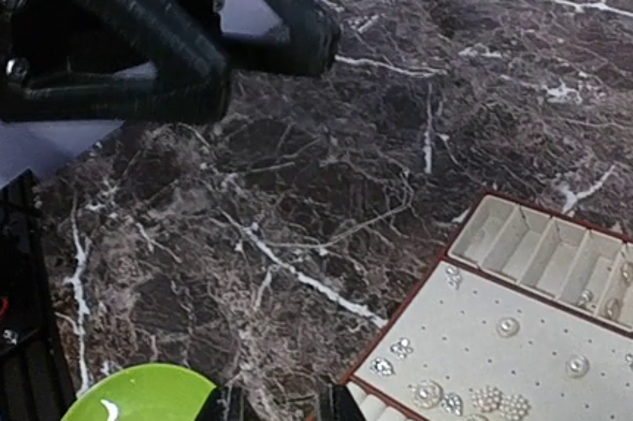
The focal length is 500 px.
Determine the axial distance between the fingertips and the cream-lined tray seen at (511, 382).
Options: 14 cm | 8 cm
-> 8 cm
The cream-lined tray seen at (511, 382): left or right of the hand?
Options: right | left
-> right
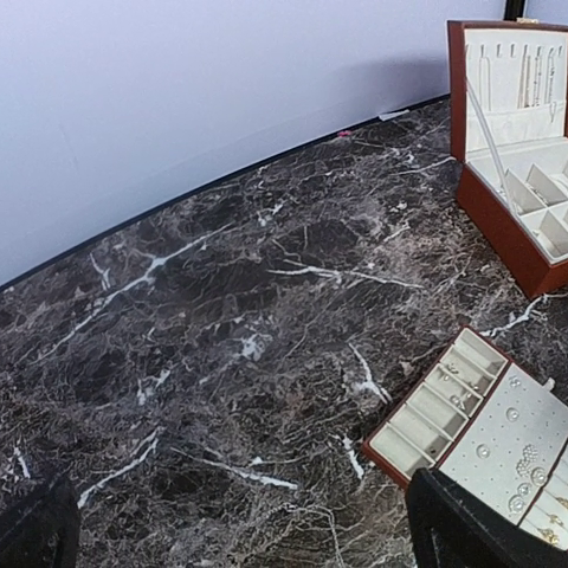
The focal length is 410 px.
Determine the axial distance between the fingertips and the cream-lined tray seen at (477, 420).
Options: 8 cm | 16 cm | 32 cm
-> 16 cm
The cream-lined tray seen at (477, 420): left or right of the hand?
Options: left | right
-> right
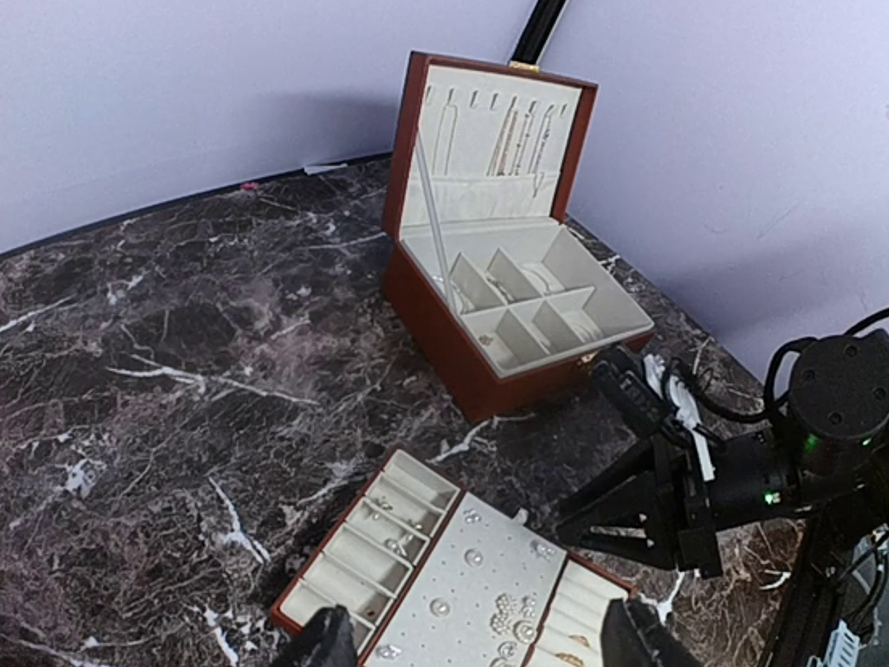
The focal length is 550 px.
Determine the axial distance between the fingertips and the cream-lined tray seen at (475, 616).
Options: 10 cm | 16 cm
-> 16 cm
